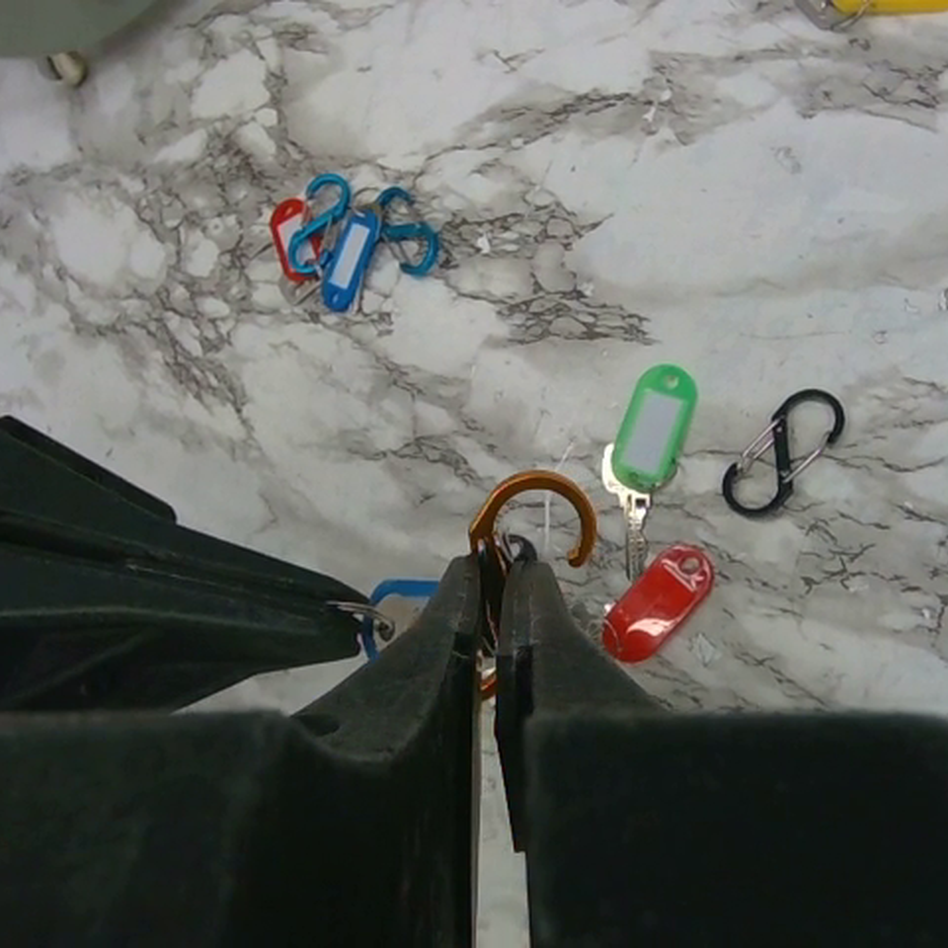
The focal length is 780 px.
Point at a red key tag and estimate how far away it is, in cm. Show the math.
Pixel: (676, 583)
Opposite edges: (636, 582), (680, 622)
Apparent size = √((680 − 636)² + (622 − 582)²) = 59 px
Physical size ≈ 2.1 cm
Distance from the camera = focal length × physical size / apparent size = 780 × 2.1 / 59 = 27.8 cm
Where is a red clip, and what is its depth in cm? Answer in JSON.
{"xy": [289, 216], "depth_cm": 38.6}
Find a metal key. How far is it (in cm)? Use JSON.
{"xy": [636, 502], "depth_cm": 29.2}
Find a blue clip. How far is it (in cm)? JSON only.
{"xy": [417, 228], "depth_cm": 34.8}
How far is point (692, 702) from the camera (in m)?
0.273
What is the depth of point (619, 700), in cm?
8.1
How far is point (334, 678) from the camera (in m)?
0.337
